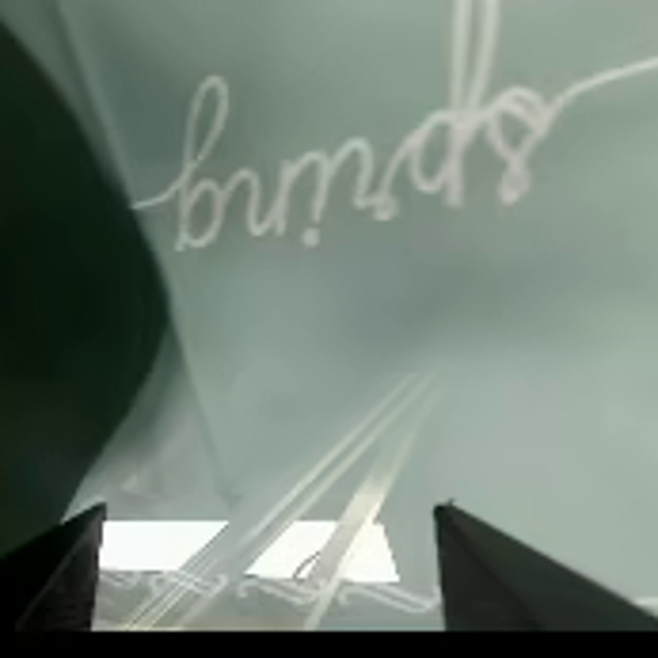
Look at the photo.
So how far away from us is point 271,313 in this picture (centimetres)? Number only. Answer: 23
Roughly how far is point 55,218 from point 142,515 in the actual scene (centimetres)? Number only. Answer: 10
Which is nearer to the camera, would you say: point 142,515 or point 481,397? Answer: point 481,397
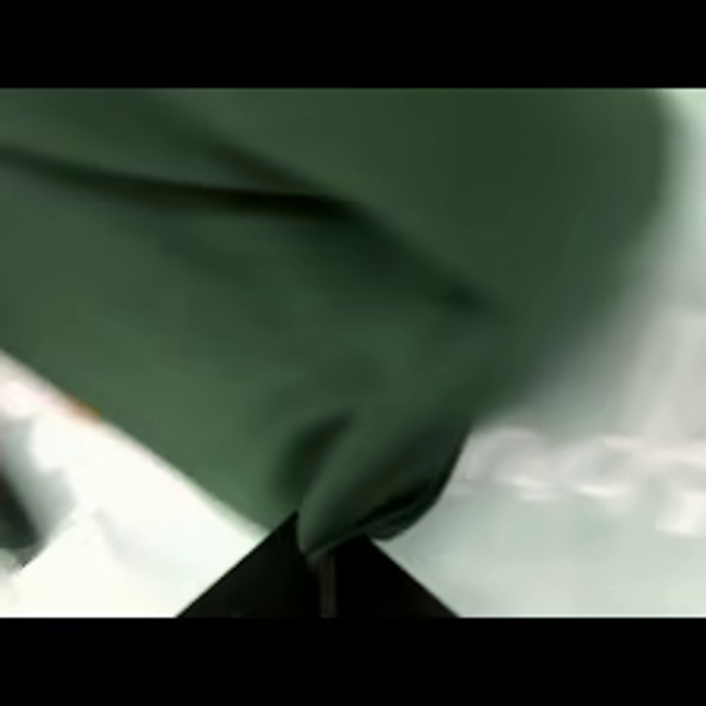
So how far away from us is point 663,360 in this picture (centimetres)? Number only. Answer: 13
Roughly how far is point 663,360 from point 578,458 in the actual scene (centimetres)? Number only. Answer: 3
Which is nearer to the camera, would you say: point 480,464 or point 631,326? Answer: point 631,326
